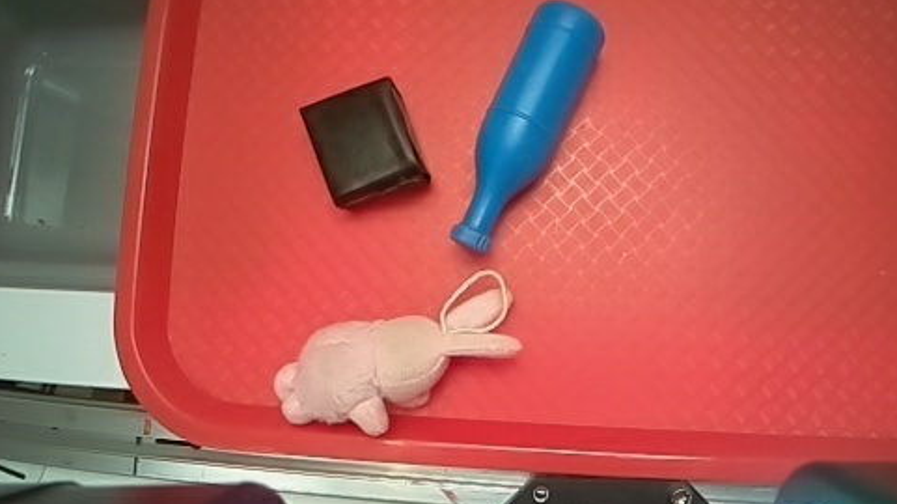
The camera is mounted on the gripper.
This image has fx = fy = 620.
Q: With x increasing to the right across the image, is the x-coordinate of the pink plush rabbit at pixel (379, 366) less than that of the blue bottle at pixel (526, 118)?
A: yes
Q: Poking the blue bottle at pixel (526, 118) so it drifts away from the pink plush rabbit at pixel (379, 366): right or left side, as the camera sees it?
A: left
